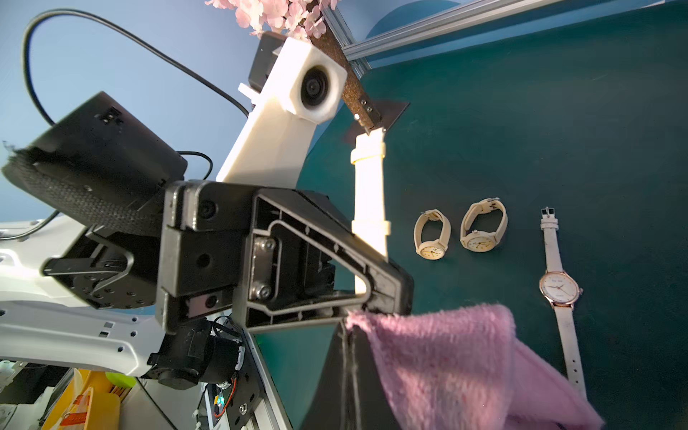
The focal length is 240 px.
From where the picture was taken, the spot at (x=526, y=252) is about 28 cm away.
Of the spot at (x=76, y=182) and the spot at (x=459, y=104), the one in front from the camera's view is the spot at (x=76, y=182).
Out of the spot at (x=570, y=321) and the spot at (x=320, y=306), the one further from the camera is the spot at (x=570, y=321).
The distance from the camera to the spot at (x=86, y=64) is 48 cm.
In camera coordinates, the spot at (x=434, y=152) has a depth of 44 cm.
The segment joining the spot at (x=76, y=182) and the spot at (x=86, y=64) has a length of 57 cm.
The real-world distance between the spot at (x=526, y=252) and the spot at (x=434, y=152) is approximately 22 cm.
